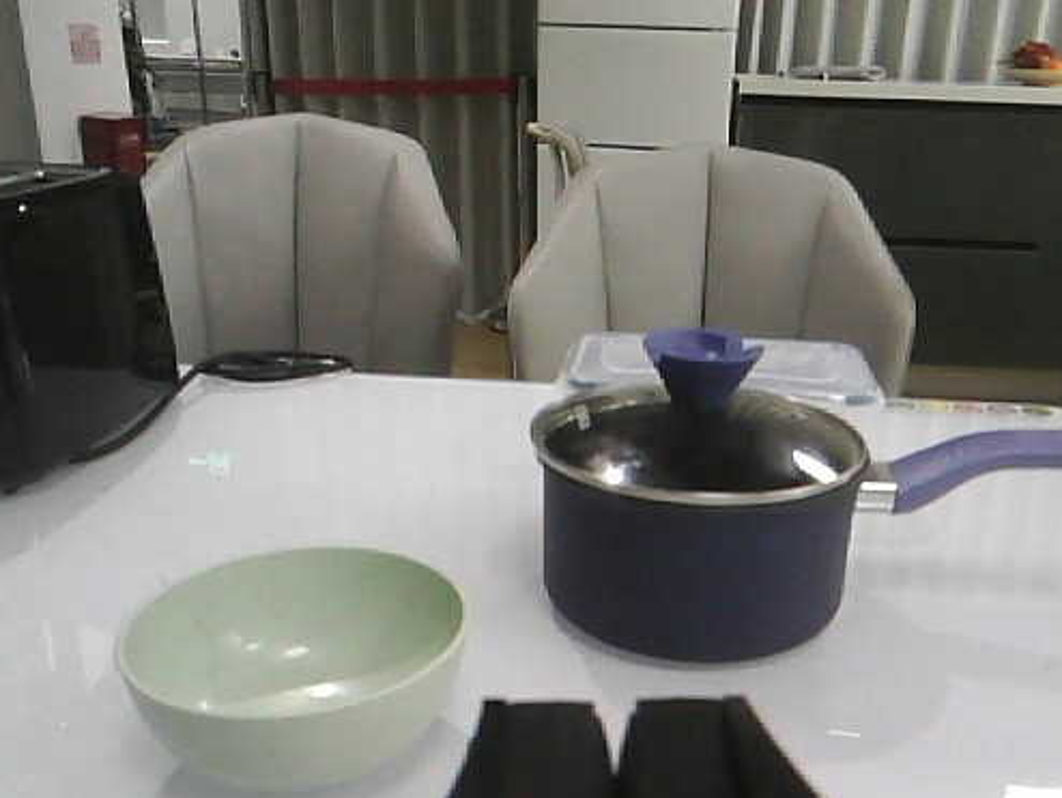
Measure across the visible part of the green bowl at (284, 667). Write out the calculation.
Physical size ≈ 12.4 cm
Edges: (119, 668), (456, 668)
Size in pixels = 456 - 119 = 337 px
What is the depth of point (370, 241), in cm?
152.9
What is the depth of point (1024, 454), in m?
0.521
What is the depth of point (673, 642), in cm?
50.5
